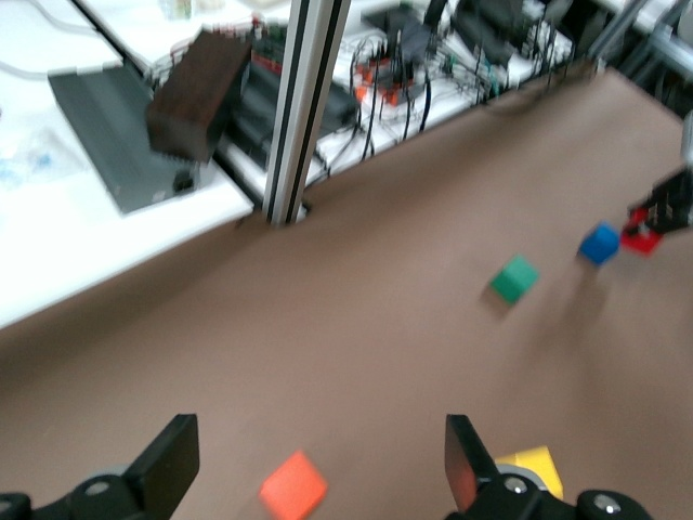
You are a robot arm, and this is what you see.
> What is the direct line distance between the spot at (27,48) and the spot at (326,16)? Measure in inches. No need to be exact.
Around 25 in.
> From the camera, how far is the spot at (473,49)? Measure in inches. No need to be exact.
About 43 in.
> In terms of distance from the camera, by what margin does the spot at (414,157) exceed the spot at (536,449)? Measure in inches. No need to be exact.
Roughly 10 in farther from the camera.
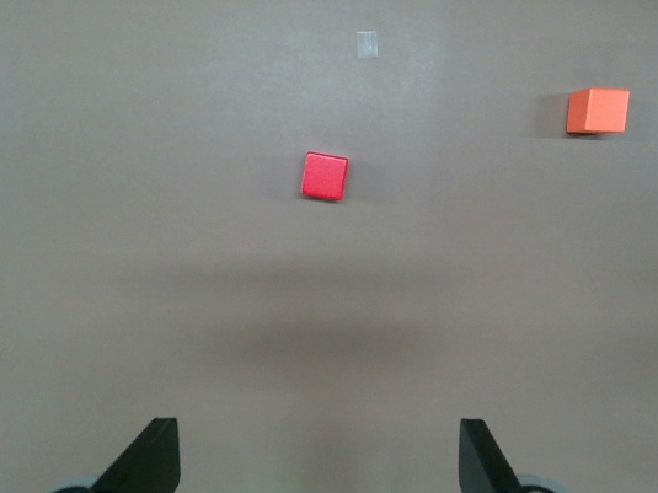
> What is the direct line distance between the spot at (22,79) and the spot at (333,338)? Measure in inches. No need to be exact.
Around 19 in.
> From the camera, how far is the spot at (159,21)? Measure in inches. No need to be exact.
About 22 in.
